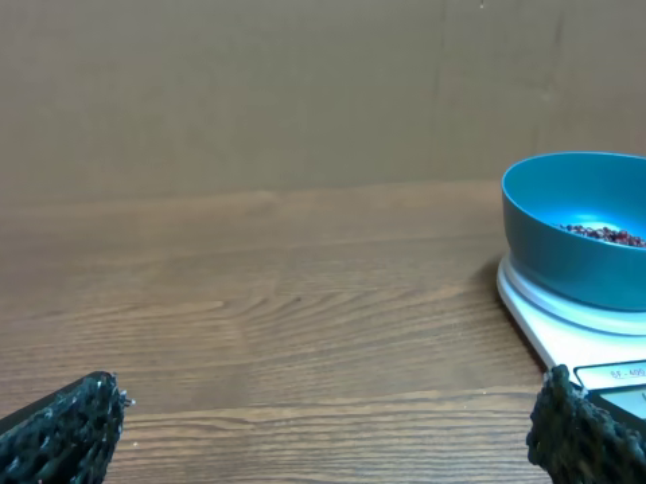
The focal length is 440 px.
1. Which of the two, the blue bowl at (603,262) or the surface at (307,90), is further from the camera?
the surface at (307,90)
2. Is the surface at (306,324) less than 20 cm from the camera? Yes or no?
no
3. Work out how far the surface at (135,31) is from the camera's viewpoint. I need it in cm. Roughly is fine.
51 cm
4. depth of the surface at (283,120)
I need it in cm. Roughly is fine.
57 cm
5. Now find how far the surface at (306,324) is from the blue bowl at (603,262). I need it in cm. Roughly is fine.
22 cm
6. Could you figure out which of the surface at (299,175) and the surface at (604,219) is farther away?
the surface at (299,175)
